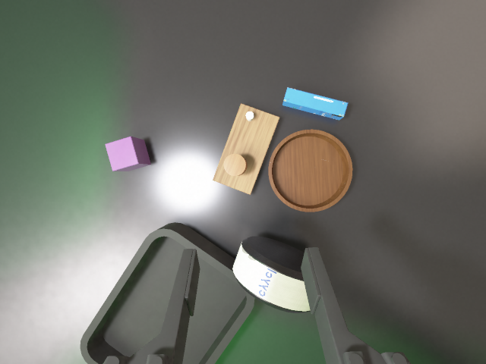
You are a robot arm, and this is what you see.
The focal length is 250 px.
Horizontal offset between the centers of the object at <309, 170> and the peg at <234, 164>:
0.078 m
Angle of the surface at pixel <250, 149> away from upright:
90 degrees
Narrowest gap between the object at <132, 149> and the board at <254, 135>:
0.077 m
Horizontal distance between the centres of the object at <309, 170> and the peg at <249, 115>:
0.086 m
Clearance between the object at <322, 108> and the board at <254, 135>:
0.015 m
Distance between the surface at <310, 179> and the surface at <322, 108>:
0.075 m
